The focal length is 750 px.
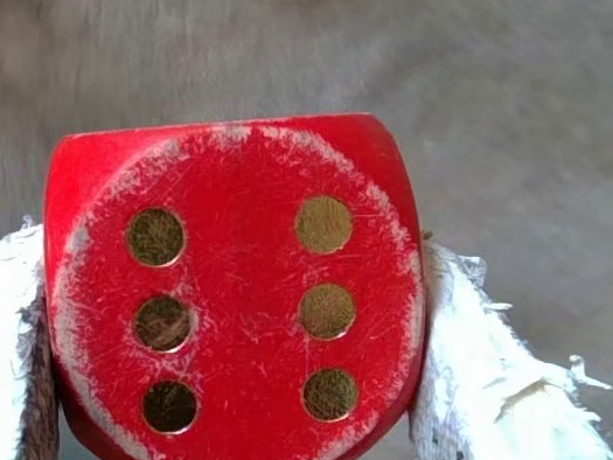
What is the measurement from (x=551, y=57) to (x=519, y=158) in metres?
0.059

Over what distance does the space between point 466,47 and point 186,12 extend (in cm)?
15.7

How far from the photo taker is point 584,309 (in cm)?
53.2

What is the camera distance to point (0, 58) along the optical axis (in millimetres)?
417

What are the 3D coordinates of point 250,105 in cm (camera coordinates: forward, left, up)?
(44.8, 3.5, 7.2)

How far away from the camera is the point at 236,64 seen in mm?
437

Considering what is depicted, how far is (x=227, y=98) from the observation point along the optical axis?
44.4cm

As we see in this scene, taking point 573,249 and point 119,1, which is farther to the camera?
point 573,249

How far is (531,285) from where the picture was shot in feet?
1.704

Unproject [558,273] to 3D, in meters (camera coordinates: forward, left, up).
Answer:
(0.519, -0.157, -0.030)

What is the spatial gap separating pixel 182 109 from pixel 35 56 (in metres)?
0.090

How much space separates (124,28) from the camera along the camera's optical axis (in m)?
0.421

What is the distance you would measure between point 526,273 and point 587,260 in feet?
0.125

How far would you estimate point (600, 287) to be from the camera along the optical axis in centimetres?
52.7

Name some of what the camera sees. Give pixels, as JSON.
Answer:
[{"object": "red die", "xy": [235, 300]}]

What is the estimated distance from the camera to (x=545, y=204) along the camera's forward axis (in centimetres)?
49.6
